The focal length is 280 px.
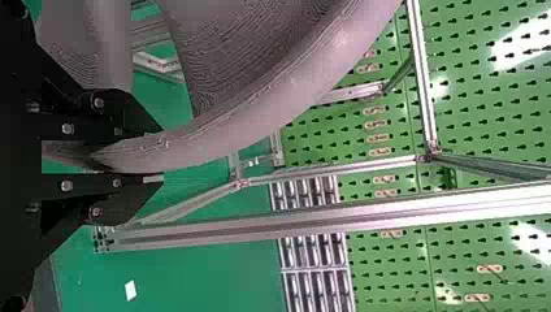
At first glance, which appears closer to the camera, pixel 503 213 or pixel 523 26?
pixel 503 213

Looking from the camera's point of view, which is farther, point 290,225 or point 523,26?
point 523,26

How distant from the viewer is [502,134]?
0.921m

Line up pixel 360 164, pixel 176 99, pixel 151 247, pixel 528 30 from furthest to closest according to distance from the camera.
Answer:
pixel 528 30 > pixel 360 164 > pixel 176 99 > pixel 151 247

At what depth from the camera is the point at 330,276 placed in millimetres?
907

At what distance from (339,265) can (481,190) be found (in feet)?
2.509

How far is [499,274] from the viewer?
946 mm

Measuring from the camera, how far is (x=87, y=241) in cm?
27.4

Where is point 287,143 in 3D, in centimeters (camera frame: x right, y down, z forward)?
(4.2, -5.7, 107.3)

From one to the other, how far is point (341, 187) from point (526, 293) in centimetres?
70.1

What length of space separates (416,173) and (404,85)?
12.26 inches

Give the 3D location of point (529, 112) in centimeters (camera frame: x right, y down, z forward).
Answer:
(81.7, -14.9, 89.7)

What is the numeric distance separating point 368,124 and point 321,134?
0.170m

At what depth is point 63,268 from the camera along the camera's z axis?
0.246m

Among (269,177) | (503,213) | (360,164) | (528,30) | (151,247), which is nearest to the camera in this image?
(503,213)

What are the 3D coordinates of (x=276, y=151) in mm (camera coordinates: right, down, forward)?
(-3, -27, 1055)

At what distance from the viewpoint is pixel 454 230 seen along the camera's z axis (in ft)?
3.174

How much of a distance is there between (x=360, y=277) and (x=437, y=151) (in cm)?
68.8

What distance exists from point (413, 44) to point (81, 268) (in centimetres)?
62.3

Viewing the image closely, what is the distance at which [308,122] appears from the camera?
1052 mm

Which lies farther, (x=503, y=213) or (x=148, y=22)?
(x=148, y=22)

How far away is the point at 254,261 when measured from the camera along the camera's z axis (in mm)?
721

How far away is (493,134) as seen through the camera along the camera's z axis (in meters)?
0.923
